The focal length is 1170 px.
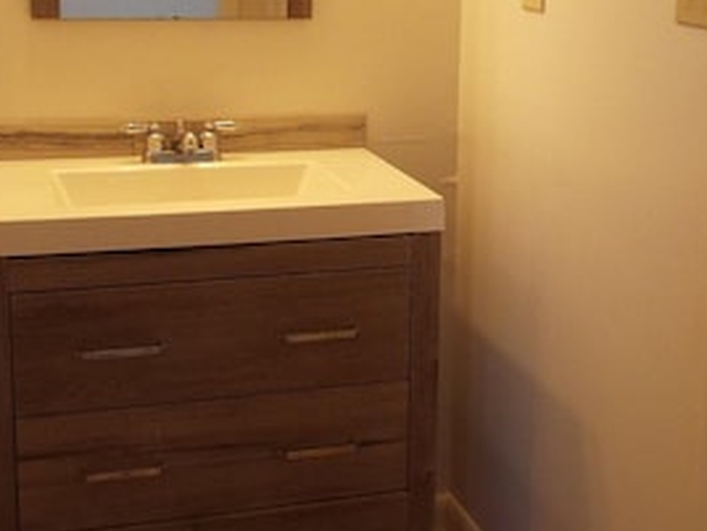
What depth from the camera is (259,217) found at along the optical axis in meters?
1.82

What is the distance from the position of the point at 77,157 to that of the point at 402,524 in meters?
0.89

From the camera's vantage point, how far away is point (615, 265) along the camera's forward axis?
1.83m

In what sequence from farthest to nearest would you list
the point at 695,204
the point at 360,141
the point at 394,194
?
the point at 360,141
the point at 394,194
the point at 695,204

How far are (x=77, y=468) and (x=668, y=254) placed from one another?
3.14ft

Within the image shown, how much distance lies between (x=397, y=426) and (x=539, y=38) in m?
0.71

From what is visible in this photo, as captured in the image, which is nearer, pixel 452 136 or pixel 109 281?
pixel 109 281

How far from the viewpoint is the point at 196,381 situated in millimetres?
1876

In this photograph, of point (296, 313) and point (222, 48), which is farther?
point (222, 48)

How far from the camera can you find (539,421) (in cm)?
215

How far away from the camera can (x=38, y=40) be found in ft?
7.01

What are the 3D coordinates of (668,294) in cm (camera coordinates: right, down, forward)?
(46, 4, 169)

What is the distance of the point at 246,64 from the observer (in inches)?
88.8

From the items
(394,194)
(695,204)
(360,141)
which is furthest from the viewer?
(360,141)

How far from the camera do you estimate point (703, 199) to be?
5.20 feet

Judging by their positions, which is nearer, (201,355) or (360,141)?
(201,355)

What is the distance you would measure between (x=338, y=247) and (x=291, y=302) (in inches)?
4.5

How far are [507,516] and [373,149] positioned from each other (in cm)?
76

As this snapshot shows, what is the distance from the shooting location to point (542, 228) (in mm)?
2089

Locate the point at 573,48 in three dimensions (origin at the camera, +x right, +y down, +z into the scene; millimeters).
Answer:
(366, -359, 1907)

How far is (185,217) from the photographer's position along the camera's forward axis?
70.6 inches

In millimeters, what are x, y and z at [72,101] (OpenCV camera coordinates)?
(-526, -307, 2182)

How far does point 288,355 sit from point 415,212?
305mm
